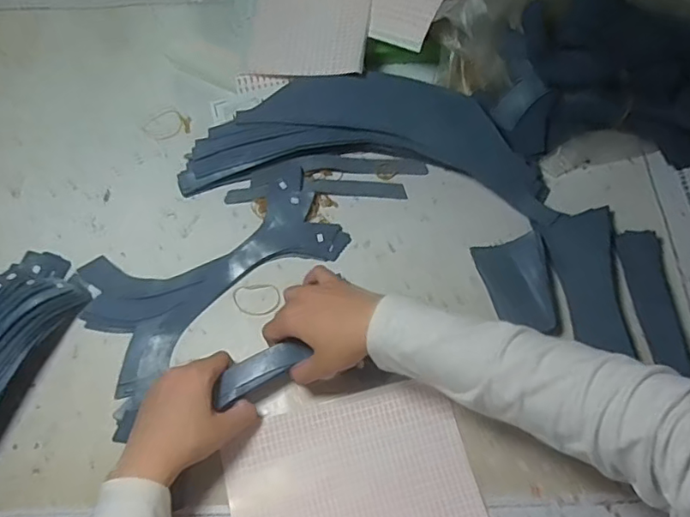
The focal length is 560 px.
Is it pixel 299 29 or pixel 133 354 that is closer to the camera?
pixel 133 354

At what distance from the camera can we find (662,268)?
1.773 ft

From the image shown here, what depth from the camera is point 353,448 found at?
492 mm

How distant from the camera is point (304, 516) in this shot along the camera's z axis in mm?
468

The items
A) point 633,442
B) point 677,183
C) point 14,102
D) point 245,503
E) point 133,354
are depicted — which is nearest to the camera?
point 633,442

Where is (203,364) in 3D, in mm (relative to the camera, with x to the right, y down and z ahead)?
(-116, 87, 459)

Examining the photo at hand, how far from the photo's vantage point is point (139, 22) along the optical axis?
2.231 ft

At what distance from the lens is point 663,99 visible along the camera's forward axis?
0.588m

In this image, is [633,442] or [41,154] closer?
[633,442]

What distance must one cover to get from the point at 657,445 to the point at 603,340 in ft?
0.625

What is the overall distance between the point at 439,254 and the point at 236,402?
0.241m

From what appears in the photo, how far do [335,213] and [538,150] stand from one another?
224 mm

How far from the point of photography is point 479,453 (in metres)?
0.480

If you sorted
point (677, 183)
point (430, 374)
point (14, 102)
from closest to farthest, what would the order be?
point (430, 374), point (677, 183), point (14, 102)

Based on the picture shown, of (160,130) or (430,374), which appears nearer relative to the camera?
(430,374)

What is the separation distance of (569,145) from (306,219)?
28.8cm

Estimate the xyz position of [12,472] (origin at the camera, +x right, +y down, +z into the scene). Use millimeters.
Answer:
(-285, 183, 481)

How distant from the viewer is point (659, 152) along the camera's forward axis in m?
0.589

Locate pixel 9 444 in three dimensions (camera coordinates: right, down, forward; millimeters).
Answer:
(-294, 163, 490)

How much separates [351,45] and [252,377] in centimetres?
35.1

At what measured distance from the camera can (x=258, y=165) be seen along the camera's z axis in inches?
23.37

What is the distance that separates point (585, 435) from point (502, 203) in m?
0.273

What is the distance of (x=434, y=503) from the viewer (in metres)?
0.471
